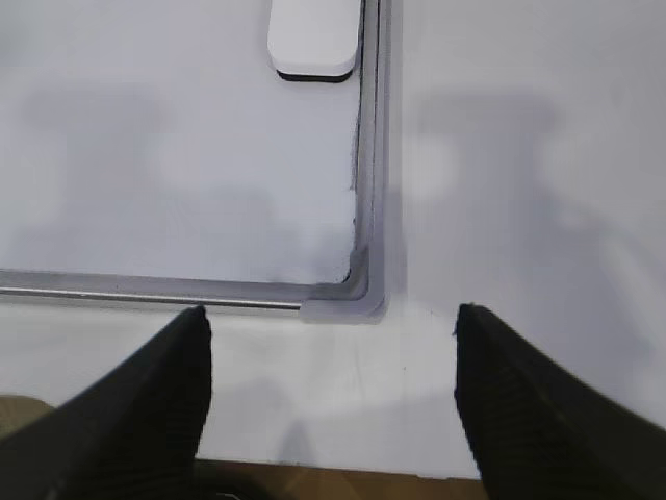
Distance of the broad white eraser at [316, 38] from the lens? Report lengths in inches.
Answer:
The broad white eraser at [316, 38] sits about 13.9 in away.
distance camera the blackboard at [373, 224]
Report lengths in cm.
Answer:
Approximately 31.5 cm.
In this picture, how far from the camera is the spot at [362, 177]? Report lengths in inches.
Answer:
I'd estimate 13.0 in.
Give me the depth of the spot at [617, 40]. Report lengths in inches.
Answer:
The camera is 15.0 in from the spot at [617, 40].
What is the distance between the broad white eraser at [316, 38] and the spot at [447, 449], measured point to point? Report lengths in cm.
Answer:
27.0 cm
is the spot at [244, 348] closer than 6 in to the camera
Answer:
Nope.
